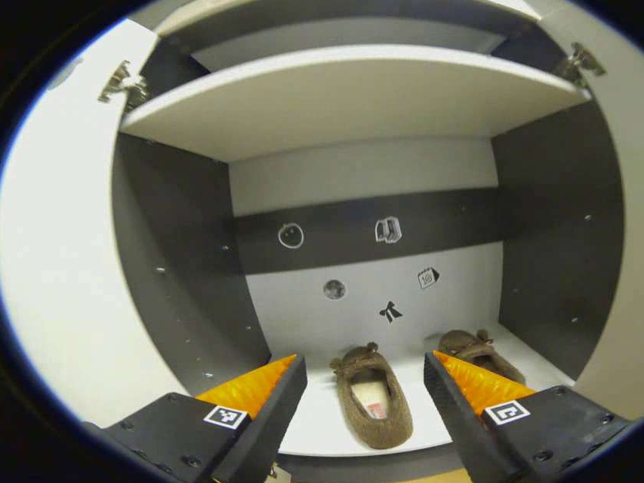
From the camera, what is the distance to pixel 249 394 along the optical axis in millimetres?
94

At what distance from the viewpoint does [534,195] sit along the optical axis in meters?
0.262

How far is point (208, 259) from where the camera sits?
1.071 ft

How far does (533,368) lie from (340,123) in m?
0.520

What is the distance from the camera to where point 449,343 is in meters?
0.307

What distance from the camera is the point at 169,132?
228 mm

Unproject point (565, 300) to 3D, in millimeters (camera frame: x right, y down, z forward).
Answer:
(329, 95, 202)

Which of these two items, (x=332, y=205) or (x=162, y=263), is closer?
(x=162, y=263)

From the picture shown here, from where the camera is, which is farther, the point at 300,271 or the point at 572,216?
the point at 300,271

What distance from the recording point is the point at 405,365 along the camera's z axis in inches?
13.84

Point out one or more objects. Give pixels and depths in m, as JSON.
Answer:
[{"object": "shoe cabinet", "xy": [362, 101], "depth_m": 0.233}]

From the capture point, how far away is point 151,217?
212 millimetres

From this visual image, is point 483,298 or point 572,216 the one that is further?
point 483,298

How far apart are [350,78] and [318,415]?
0.458 metres

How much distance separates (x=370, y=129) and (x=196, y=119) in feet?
0.798

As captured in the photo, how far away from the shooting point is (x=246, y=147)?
349mm

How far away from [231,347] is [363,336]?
0.783 feet

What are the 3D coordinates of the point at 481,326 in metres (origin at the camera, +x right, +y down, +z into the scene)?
(0.323, 0.204, 0.403)
